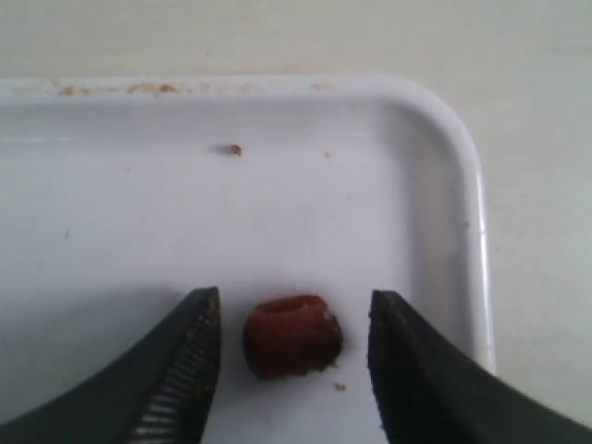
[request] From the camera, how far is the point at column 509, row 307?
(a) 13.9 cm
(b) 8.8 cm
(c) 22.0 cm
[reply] a
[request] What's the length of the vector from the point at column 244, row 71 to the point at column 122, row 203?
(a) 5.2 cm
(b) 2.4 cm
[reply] a
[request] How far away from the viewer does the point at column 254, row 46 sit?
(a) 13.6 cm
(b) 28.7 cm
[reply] a
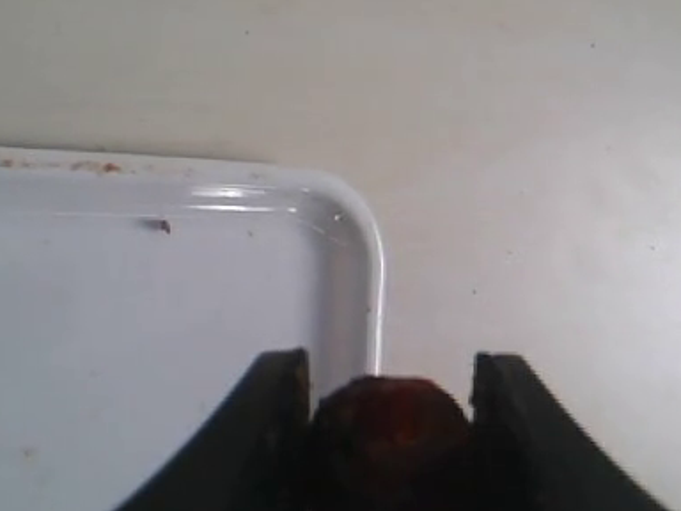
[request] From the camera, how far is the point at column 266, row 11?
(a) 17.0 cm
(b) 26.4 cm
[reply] b
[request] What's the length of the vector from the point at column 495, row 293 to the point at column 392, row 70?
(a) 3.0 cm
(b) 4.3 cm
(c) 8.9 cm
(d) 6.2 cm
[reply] c
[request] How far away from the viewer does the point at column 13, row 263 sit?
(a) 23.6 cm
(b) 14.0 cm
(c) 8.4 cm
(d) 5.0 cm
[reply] a
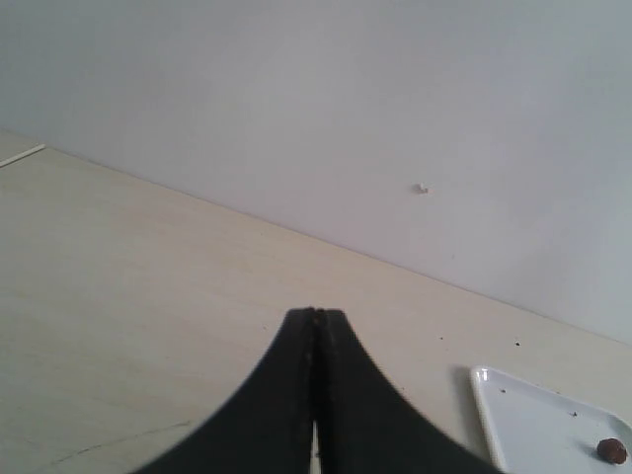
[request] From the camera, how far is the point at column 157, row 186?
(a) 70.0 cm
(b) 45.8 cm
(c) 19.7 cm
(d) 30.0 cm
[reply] a
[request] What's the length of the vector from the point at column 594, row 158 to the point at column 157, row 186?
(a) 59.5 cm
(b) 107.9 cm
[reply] a
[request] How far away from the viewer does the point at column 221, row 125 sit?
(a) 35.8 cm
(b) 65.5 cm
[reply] b
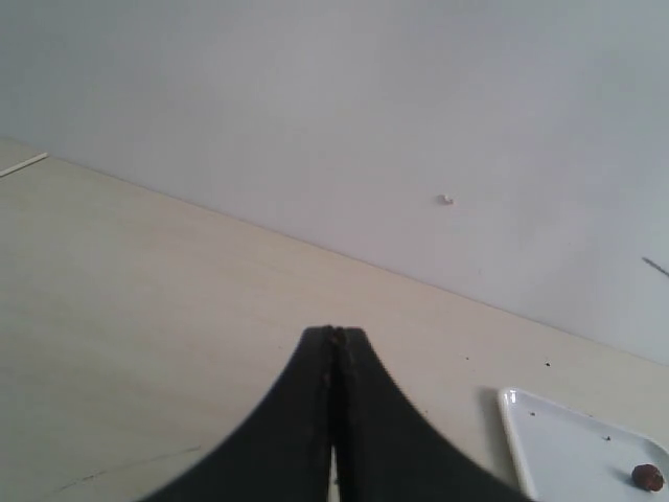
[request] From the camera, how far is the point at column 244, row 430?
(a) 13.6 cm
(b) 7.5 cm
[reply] b
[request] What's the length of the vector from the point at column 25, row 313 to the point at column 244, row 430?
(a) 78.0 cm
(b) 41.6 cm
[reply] b
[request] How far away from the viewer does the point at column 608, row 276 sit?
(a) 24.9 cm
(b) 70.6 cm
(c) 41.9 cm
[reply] b
